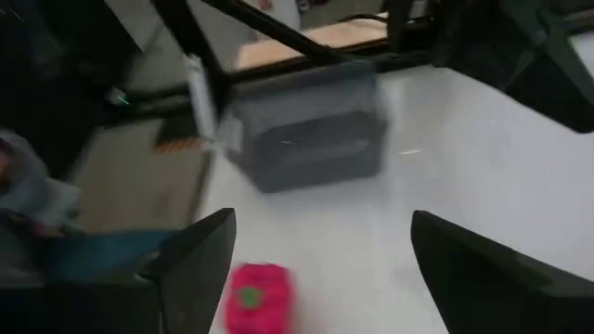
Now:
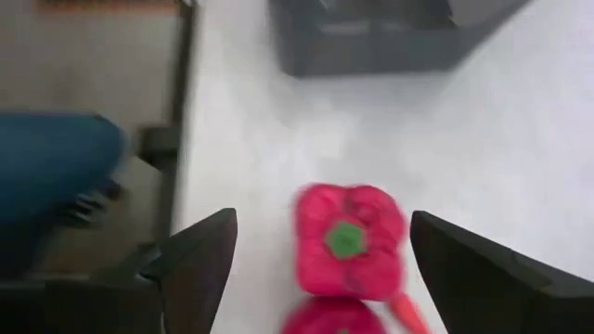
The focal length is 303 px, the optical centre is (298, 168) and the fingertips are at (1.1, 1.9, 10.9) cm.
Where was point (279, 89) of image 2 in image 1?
[256, 203]
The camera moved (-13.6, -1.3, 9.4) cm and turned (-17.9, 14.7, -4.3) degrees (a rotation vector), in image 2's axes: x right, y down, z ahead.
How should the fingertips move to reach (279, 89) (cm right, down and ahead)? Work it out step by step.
Match in image 1: (256, 203)
Lens distortion: small
Without the rotation = (256, 203) rotated by (17.9, -14.7, 4.3) degrees = (171, 99)
Parallax in x = 171 − 279 = -108 px
Pixels from centre = 171 − 298 = -127 px
Depth = (focal length × move right − pixels from centre × move ahead) ÷ parallax = (303 × (-13.6) − (-127) × 9.4) ÷ (-108) = (-4120.8 − (-1193.8)) ÷ (-108) = -2927 ÷ (-108) = 27.1 cm
Right of the camera = (x − centre x) × depth ÷ focal length = (279 − 298) × 27.1 ÷ 303 = -1.7 cm
Down from the camera = (y − centre y) × depth ÷ focal length = (89 − 168) × 27.1 ÷ 303 = -7.1 cm
From the fingertips = (right, down, depth) − fingertips = (-1.7, -7.1, 27.1) − (1.1, 1.9, 10.9) = (-2.8, -9.0, 16.2) cm
Is that point where the fingertips would close? no
